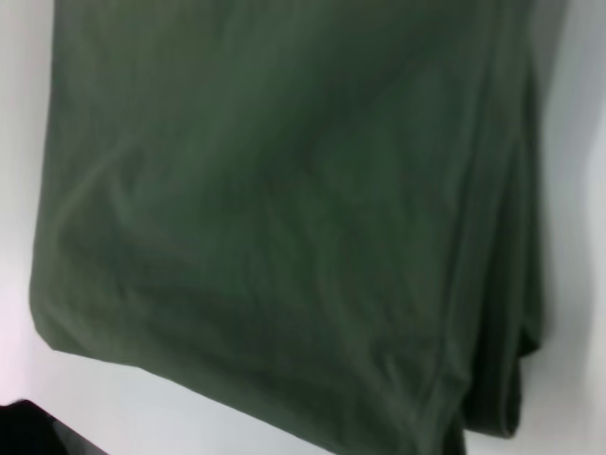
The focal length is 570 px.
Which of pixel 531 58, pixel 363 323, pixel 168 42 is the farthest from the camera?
pixel 168 42

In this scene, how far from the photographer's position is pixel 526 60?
195 mm

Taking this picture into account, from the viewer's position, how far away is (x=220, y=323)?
0.28m

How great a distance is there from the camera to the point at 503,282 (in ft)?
0.68

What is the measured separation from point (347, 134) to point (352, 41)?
0.04 meters

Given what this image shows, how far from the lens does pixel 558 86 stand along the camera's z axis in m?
0.19

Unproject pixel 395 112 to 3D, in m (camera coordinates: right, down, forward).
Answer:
(0.034, -0.046, 0.225)

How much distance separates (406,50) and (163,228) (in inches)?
6.25

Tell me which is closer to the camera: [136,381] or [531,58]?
[531,58]

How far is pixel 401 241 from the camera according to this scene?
224mm

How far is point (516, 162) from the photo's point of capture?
0.657 feet

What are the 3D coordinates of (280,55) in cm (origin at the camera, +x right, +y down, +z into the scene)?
(-1.2, -7.7, 25.3)

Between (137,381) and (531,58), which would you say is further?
(137,381)

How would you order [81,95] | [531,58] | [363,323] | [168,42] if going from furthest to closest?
1. [81,95]
2. [168,42]
3. [363,323]
4. [531,58]

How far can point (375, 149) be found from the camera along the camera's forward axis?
0.23 m

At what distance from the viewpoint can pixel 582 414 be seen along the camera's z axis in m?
0.20

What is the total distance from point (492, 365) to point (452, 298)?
2.9 centimetres

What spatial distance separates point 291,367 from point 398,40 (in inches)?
5.75

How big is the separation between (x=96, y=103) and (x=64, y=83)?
1.27 inches

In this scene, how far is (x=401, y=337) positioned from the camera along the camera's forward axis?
0.23 metres

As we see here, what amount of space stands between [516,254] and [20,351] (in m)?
0.39

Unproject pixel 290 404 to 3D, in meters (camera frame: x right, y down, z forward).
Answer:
(-0.008, 0.079, 0.259)

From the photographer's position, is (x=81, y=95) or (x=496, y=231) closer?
(x=496, y=231)
